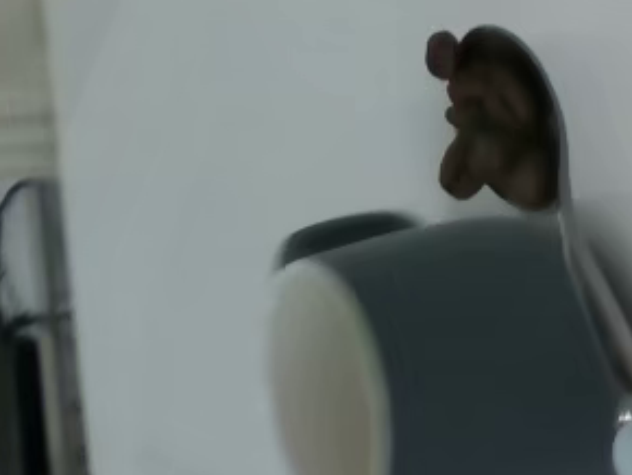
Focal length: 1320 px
Give me the range from the camera to the spot at pixel (264, 282). Round it. Use a full sentence.

Measured from the camera, the spot at pixel (264, 282) is 62cm away.

Find out if the grey cup located at (447, 378) is farther than 17cm from the camera
Answer yes or no. Write not visible for anything that's not in the picture.

Yes.

Depth of the spot at pixel (463, 314) from the viewer? Round it. Use a full sentence.

From the lens, the spot at pixel (463, 314) is about 35cm away.

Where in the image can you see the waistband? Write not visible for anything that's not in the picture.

not visible

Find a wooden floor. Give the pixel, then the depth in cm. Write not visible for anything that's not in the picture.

not visible

